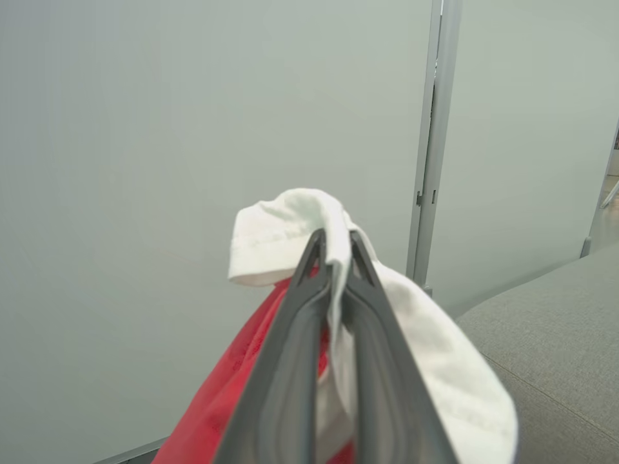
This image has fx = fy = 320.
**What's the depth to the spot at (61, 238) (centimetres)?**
43.2 cm.

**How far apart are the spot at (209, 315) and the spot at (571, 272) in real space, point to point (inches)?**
29.9 in.

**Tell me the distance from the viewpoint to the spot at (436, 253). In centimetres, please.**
81.8 cm.

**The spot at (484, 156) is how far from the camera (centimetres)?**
79.2 cm.

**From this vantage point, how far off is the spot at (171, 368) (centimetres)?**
56.6 cm.

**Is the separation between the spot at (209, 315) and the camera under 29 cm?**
No.

